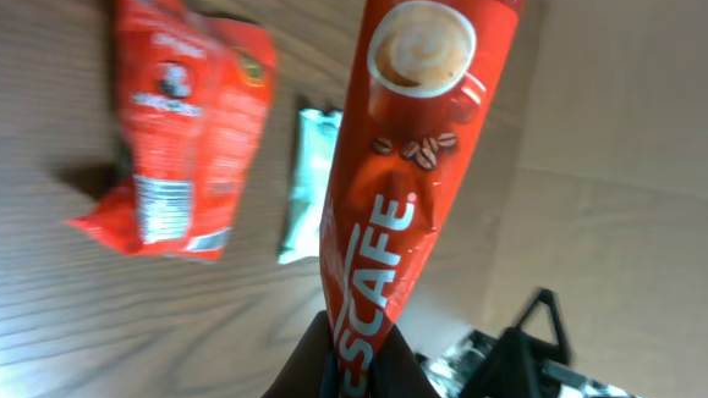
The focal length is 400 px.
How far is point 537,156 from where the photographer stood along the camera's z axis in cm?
85.8

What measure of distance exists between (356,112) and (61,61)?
187 millimetres

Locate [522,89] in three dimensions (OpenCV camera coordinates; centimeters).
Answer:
(34.5, -22.4, 81.3)

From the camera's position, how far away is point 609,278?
789 mm

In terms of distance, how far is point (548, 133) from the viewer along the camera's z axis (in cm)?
84.5

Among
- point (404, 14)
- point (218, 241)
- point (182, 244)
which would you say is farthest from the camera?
point (218, 241)

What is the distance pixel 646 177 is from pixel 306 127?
2.414 feet

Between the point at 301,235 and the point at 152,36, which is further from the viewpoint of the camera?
the point at 301,235

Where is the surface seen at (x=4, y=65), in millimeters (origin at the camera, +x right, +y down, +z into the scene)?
(-154, -59, 169)

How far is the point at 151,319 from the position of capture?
256 mm

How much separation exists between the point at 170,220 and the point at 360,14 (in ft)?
0.838

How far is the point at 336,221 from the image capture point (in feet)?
0.250

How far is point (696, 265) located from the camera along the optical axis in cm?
71.5

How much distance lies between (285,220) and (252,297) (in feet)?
0.225

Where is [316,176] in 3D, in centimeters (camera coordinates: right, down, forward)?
(-3.1, -1.8, 32.1)

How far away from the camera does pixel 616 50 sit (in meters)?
0.772

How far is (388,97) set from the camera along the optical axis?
0.223 ft

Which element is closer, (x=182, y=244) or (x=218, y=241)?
(x=182, y=244)

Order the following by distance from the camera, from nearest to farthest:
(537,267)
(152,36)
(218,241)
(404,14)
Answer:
(404,14)
(152,36)
(218,241)
(537,267)

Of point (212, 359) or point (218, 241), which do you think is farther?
point (212, 359)

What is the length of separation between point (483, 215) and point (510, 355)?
1.631 feet

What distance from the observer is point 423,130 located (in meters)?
0.068
